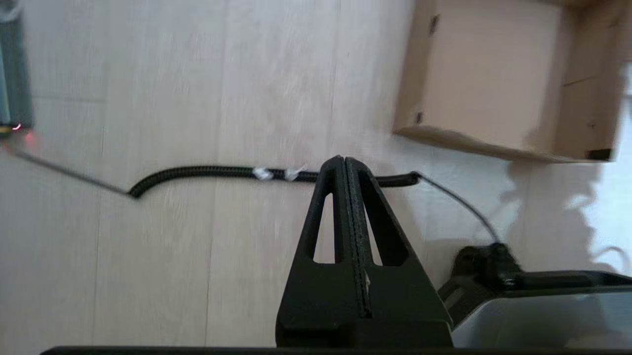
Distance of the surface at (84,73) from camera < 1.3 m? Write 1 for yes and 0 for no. 1
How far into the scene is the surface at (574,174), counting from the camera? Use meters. 0.652 m.
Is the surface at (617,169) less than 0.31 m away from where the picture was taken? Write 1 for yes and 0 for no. 0
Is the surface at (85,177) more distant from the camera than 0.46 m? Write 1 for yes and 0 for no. 1
